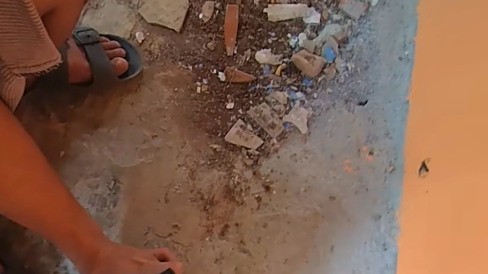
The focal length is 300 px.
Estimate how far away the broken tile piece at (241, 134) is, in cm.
51.3
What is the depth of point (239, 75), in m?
0.532
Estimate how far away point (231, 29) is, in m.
0.549
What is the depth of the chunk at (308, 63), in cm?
53.4
